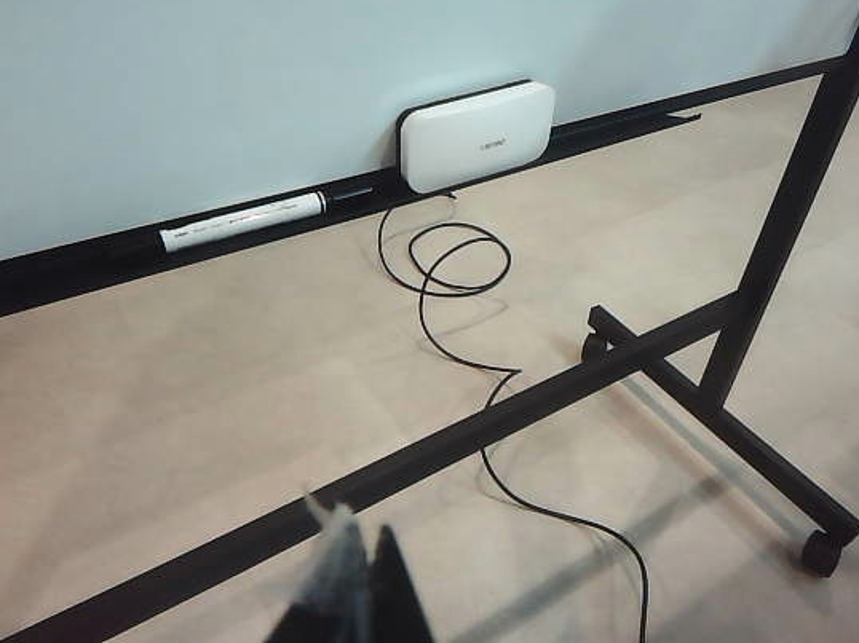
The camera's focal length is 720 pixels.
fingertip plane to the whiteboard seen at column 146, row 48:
13.2 inches
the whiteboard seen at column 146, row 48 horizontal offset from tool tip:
5.9 inches left
